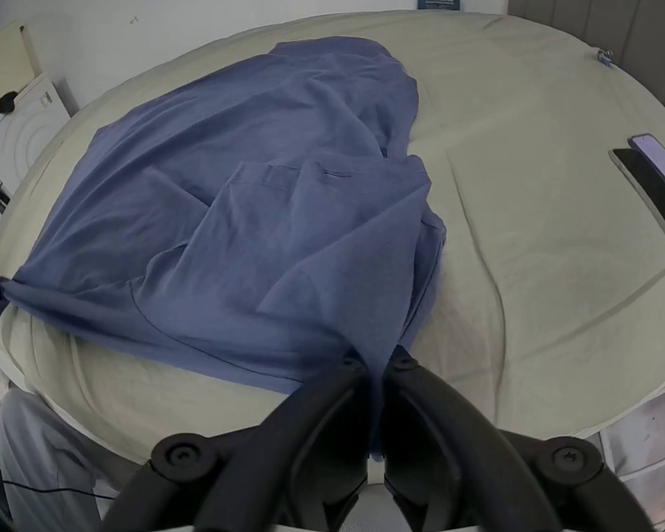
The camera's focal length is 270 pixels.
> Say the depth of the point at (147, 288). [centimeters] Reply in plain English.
About 19.3 cm.
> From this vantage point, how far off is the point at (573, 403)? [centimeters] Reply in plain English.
10.3 cm, roughly.
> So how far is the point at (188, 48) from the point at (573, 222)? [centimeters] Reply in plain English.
I get 136.6 cm.
